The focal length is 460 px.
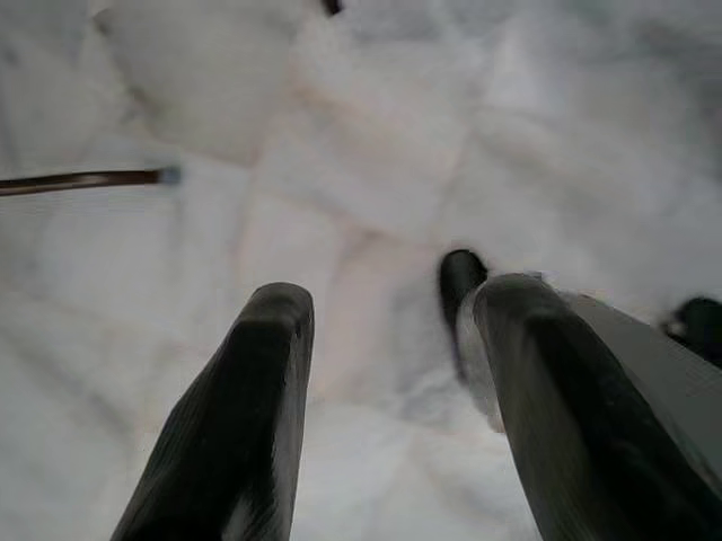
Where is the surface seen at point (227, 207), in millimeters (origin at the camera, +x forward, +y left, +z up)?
(656, 200, 89)

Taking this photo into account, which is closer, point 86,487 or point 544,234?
point 544,234

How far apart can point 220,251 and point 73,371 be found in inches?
14.67

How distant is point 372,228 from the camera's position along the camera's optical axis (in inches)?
25.09

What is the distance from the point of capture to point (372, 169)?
2.057 feet

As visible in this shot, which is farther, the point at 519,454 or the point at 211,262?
the point at 211,262

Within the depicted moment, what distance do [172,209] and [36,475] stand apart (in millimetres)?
579

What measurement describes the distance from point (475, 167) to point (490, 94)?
97 millimetres

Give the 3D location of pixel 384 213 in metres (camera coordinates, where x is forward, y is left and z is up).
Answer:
(0.634, -0.025, 0.078)

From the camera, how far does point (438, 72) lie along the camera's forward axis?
604 mm

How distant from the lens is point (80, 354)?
0.770 m

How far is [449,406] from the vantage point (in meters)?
0.634

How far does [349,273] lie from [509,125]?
11.55 inches

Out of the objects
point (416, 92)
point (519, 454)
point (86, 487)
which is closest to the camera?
point (519, 454)

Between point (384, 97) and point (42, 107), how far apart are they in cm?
62.5

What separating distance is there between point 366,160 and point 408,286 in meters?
0.184

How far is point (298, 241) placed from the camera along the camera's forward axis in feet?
2.137

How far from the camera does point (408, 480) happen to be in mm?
652

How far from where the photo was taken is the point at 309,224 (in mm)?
647

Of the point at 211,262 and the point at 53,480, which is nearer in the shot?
the point at 211,262

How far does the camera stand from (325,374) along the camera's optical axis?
0.656 metres

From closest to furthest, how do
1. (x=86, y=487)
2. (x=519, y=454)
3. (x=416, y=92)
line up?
(x=519, y=454) → (x=416, y=92) → (x=86, y=487)

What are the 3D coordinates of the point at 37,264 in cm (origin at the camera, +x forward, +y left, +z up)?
(79.5, 57.9, 1.0)
